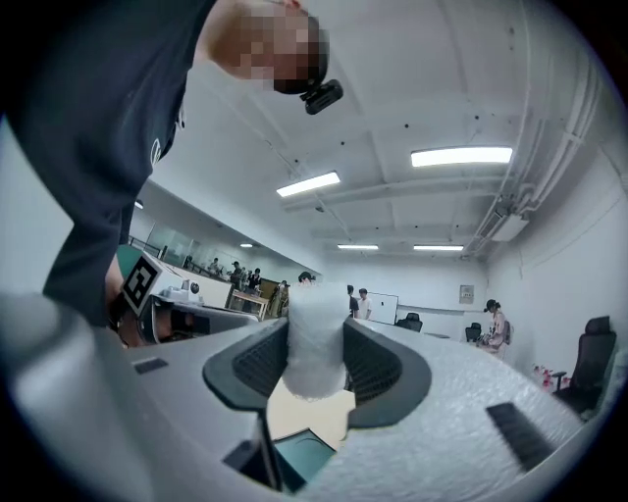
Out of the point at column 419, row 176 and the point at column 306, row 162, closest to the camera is the point at column 419, row 176.
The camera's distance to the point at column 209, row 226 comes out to 19.6 feet.
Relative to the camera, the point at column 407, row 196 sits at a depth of 8.6 feet.
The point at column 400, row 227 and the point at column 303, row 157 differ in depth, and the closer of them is the point at column 303, row 157.
